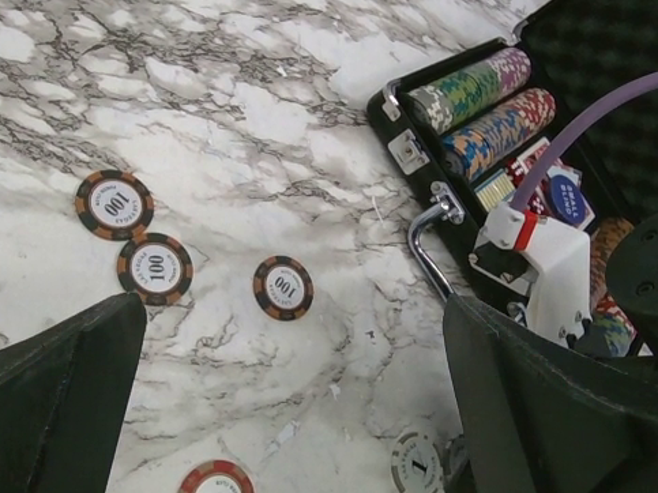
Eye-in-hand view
So how far is the surface at (264, 441) from the surface at (173, 380)?
=> 6.0cm.
So how far is the surface at (27, 66) from the surface at (269, 213)?
=> 15.5cm.
So how far is the surface at (232, 437) from the surface at (334, 282)?
=> 11.7cm.
For this photo, is the surface at (334, 282) or the surface at (232, 437) closer to the camera?
=> The surface at (232, 437).
